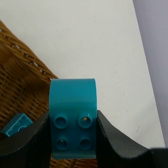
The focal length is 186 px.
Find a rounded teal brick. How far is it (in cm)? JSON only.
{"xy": [72, 99], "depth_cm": 11.9}
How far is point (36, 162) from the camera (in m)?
0.086
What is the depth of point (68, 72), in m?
0.314
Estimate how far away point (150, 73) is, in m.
0.553
